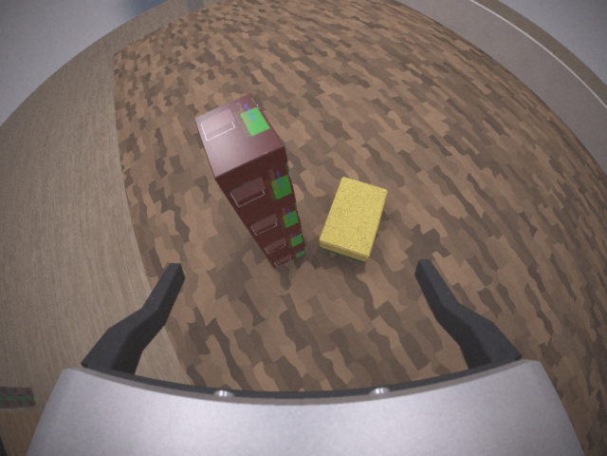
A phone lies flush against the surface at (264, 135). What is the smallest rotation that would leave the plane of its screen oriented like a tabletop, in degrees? 0 degrees
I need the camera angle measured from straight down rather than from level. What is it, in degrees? 23 degrees
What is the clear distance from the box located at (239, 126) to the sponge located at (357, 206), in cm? 1.8 centimeters
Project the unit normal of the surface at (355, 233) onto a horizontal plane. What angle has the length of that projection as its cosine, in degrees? 90 degrees
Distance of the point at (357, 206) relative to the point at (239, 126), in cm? 21.5 centimeters
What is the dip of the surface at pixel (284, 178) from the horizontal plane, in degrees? 90 degrees
